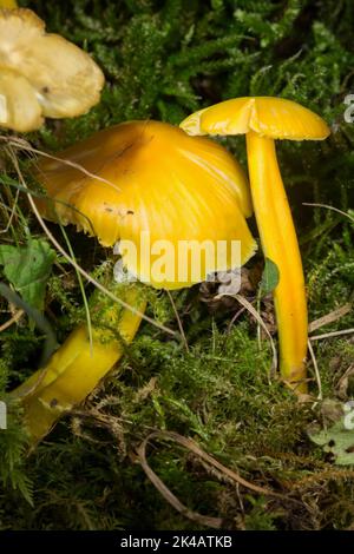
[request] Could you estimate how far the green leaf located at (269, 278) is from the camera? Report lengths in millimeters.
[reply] Roughly 222 mm from the viewpoint.
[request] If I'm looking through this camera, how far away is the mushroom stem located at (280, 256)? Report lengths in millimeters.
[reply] 223 mm or so.
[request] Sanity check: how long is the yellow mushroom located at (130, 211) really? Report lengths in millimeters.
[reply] Roughly 72 mm at its longest.
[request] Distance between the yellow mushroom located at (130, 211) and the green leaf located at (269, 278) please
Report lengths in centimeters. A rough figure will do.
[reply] They're about 3 cm apart.
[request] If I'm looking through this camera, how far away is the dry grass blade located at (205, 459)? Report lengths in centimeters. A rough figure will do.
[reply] The camera is 21 cm from the dry grass blade located at (205, 459).
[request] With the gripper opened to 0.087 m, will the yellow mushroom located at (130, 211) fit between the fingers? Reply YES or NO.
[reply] YES
